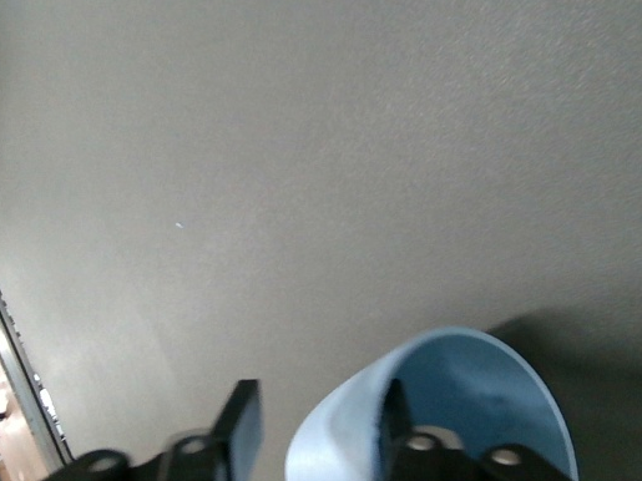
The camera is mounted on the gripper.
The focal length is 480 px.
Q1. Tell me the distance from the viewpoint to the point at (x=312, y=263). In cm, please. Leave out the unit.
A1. 24.4

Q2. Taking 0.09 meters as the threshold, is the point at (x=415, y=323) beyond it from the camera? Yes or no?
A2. Yes

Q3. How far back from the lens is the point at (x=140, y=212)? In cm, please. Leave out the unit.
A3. 38.6

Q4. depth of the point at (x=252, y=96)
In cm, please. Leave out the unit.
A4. 24.2

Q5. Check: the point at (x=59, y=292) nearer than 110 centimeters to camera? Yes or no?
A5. Yes

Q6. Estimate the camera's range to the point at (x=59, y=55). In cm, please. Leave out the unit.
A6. 42.2

